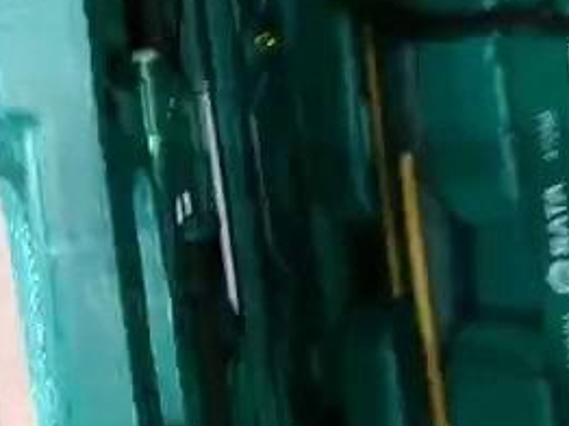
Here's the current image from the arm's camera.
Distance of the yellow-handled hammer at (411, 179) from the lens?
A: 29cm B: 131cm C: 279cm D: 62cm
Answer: A
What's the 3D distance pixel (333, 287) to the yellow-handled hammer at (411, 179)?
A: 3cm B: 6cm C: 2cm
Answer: B
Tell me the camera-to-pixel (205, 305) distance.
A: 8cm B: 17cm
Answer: B
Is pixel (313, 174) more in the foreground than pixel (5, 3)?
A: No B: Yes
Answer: A
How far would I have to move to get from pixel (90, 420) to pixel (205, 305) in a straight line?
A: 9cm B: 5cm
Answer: B
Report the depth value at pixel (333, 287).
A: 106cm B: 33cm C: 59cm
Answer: B
